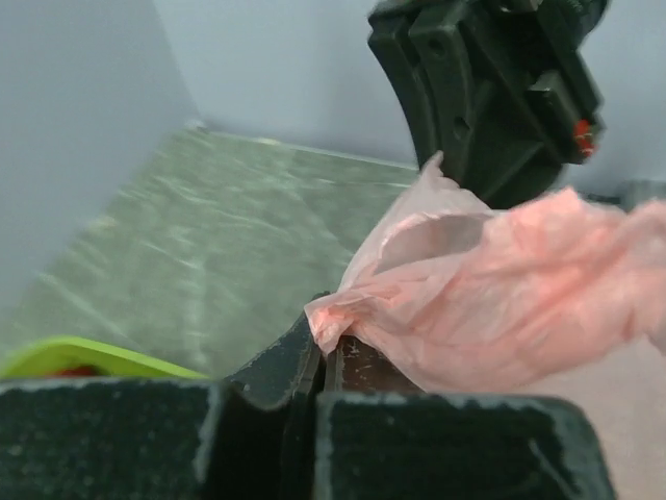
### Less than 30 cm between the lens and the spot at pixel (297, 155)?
no

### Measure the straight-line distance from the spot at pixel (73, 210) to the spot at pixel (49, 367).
26.5 cm

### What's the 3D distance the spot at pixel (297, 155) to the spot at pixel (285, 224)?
14.8 cm

